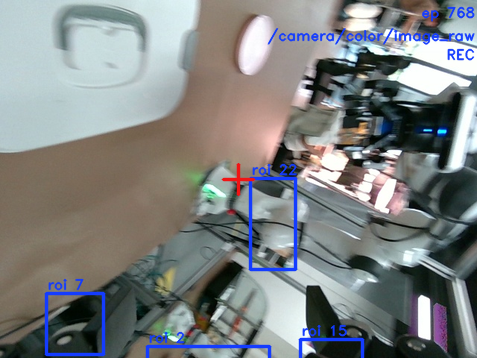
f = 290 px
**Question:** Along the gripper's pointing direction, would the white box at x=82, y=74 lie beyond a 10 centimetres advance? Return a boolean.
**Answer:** true

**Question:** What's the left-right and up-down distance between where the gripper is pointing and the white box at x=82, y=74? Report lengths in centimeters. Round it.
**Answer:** 19 centimetres left and 18 centimetres up

